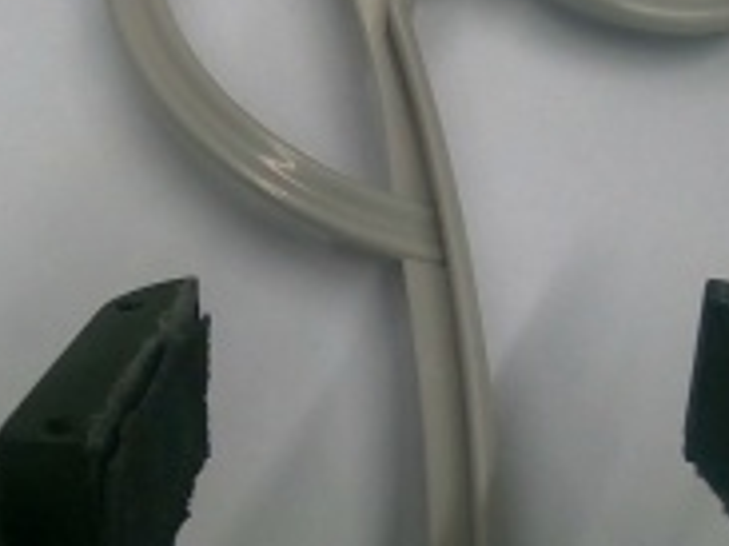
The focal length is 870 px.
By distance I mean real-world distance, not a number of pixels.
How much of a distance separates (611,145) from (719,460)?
0.078 meters

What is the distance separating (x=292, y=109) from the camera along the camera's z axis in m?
0.157

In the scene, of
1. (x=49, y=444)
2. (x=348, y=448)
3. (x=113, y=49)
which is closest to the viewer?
(x=49, y=444)

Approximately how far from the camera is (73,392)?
2.84 inches

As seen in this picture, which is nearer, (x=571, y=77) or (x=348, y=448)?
(x=348, y=448)

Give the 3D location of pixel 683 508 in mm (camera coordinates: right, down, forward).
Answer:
(49, 36, 131)

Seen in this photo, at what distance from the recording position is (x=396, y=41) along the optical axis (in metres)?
0.154

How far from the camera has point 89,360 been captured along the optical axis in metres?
0.077

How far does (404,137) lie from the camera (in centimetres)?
14.9

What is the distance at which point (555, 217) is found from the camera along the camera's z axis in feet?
0.494

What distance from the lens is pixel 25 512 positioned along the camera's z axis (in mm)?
66

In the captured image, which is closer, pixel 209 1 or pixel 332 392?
pixel 332 392

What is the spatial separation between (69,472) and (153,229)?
0.281 feet

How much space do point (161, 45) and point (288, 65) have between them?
24 millimetres

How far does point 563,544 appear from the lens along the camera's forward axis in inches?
5.06

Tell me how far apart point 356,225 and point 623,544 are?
0.064 meters

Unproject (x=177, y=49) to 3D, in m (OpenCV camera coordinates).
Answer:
(-0.031, -0.037, 0.145)

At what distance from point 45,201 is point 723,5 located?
0.427 ft

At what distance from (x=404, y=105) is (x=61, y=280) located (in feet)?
0.213

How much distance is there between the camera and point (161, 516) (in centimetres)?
7.9

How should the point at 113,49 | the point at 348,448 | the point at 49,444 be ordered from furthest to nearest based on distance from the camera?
1. the point at 113,49
2. the point at 348,448
3. the point at 49,444

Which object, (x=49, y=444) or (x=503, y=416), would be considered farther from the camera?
(x=503, y=416)

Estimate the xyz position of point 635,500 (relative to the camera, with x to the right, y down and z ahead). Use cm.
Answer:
(4.2, 3.5, 13.1)
